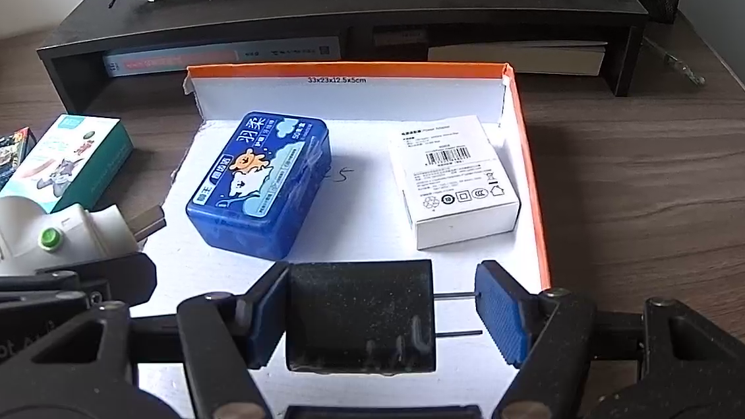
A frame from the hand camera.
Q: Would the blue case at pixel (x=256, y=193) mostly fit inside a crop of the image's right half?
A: No.
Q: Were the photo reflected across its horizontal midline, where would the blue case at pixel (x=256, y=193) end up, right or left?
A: Left.
